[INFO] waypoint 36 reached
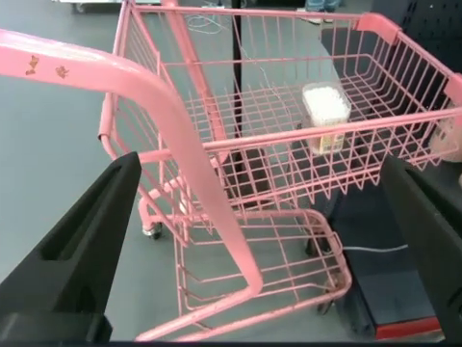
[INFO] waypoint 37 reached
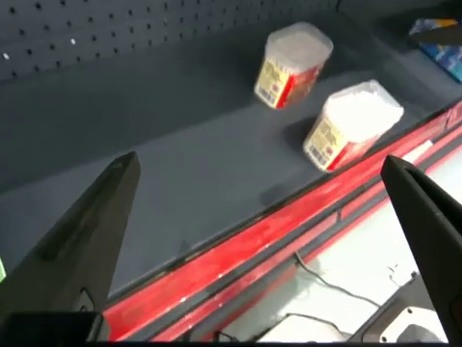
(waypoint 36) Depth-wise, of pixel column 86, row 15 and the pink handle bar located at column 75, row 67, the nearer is the pink handle bar located at column 75, row 67.
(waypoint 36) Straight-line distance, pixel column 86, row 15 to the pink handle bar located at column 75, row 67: 246.2 cm.
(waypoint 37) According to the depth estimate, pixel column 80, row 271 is 7.8 cm from the camera.
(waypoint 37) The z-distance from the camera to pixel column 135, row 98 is 39.4 cm.
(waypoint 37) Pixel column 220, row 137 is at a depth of 38.4 cm.
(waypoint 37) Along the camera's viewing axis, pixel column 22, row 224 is 28.8 cm out.
